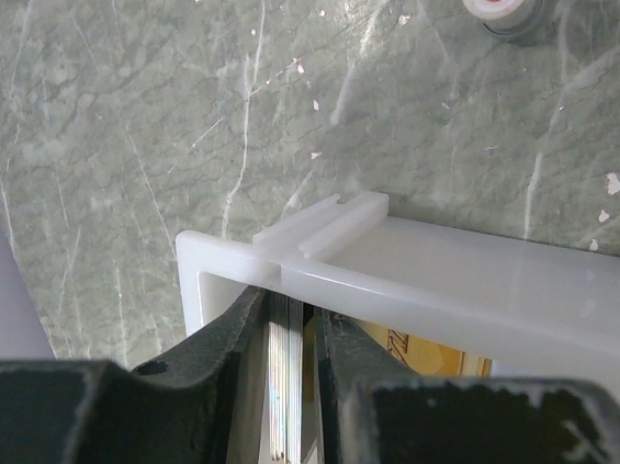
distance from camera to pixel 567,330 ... 8.7 cm
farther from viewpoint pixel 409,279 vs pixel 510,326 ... Pixel 409,279
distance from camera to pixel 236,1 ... 18.5 cm
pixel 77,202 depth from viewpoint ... 28.7 cm
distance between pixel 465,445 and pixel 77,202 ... 30.9 cm
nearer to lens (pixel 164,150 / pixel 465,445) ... Pixel 465,445
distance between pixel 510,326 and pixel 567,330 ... 1.1 cm
